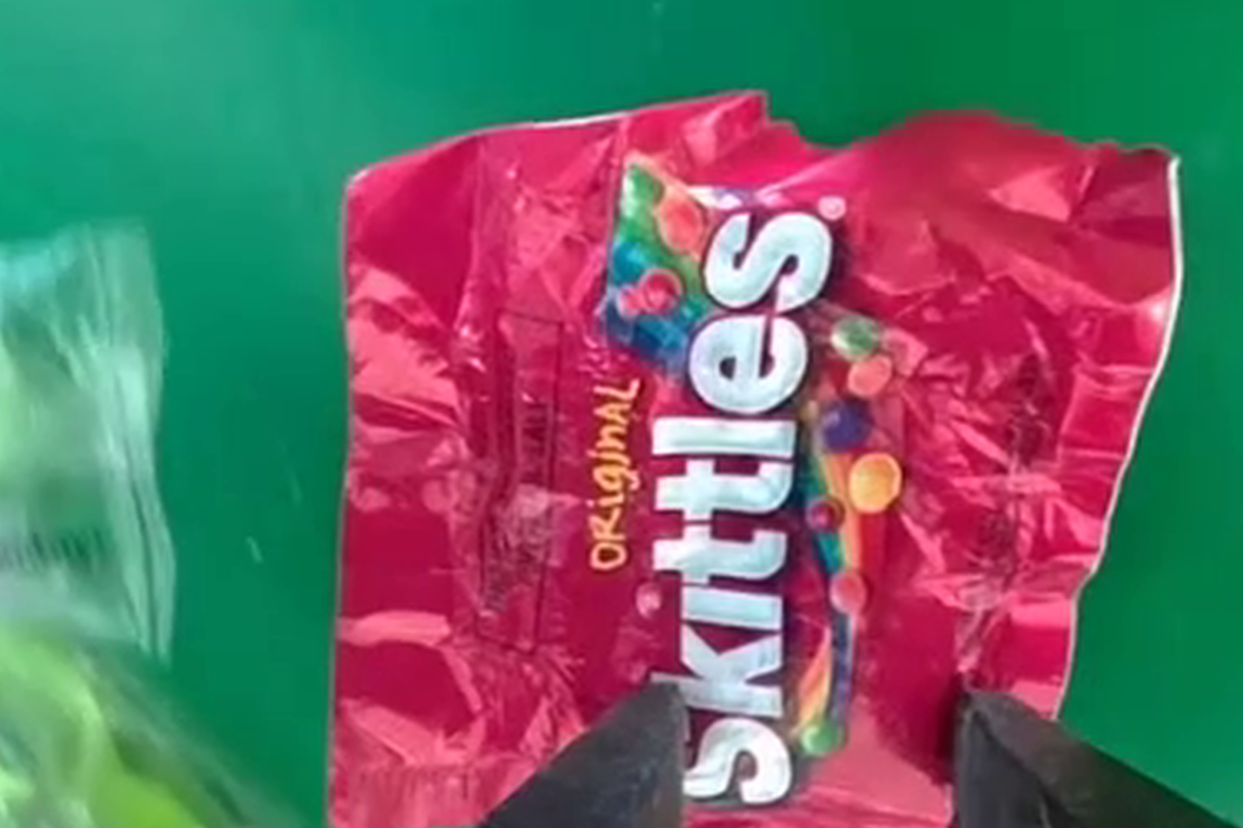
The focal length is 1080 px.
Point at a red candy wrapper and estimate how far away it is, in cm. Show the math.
Location: (757, 359)
Edges: (353, 436), (1106, 529)
Apparent size = √((1106 − 353)² + (529 − 436)²) = 759 px
True size ≈ 7.6 cm
Depth = focal length × true size ÷ apparent size = 1080 × 7.6 ÷ 759 = 10.8 cm
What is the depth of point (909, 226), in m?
0.104
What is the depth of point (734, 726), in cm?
11.3
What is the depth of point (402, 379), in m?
0.110
